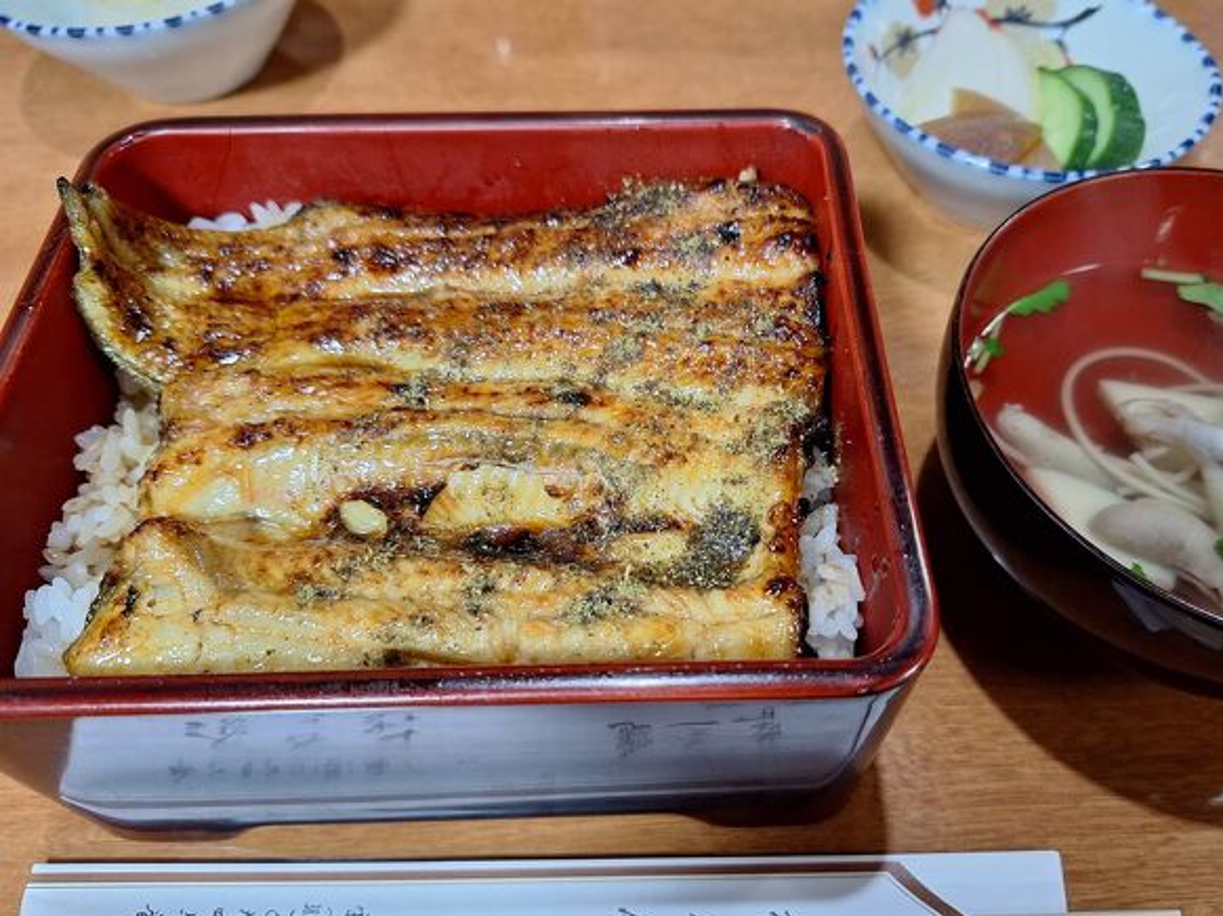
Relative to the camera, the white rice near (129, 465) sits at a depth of 10.4in.
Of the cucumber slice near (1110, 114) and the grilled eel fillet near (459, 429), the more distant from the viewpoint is the cucumber slice.
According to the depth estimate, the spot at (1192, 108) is 12.9in from the camera.
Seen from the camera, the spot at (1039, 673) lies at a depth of 10.3in.
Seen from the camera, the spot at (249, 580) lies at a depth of 9.1in.
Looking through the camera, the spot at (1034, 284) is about 10.7in away.
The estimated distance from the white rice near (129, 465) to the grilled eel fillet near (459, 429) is 2.5in.
